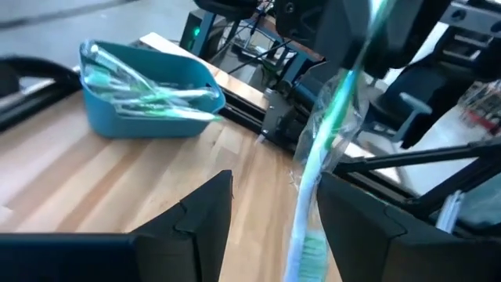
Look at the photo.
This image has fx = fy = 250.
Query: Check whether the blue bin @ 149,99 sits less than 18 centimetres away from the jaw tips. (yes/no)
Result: no
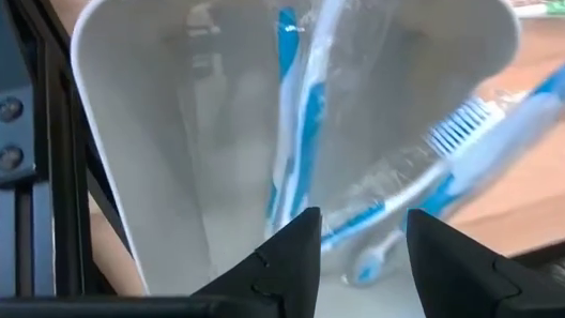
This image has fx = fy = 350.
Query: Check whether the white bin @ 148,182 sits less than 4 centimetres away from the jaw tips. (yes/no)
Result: no
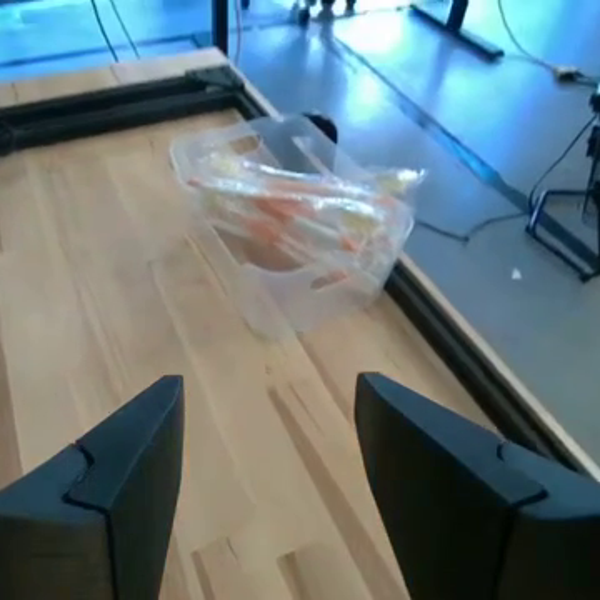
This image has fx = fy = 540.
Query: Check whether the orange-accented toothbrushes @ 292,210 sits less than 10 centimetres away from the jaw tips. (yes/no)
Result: no
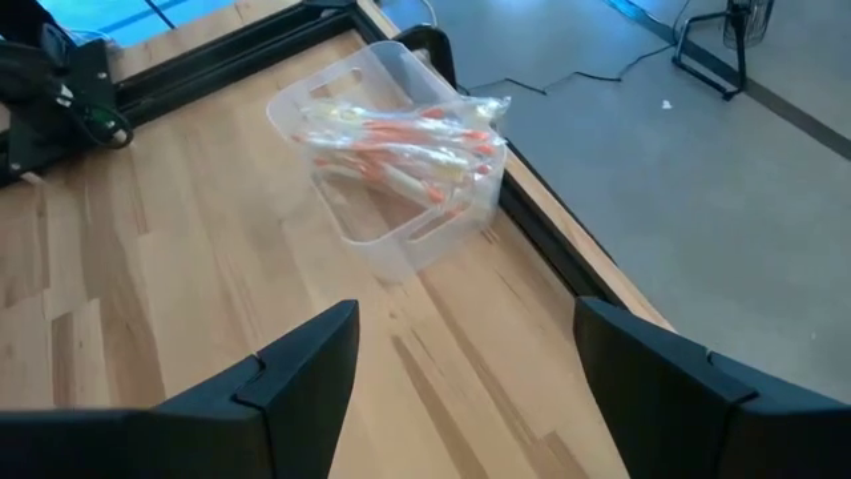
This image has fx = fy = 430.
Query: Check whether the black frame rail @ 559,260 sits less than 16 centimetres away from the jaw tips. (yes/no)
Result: no
